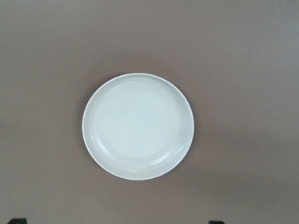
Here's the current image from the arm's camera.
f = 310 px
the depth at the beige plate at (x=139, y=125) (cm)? About 56.2 cm.
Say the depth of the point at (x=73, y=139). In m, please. About 0.569 m.
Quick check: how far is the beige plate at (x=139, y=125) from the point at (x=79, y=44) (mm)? About 179 mm.
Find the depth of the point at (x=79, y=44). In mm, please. About 529 mm.
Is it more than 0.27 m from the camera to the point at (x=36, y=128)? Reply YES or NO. YES.
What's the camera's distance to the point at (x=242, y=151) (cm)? About 58.3 cm.
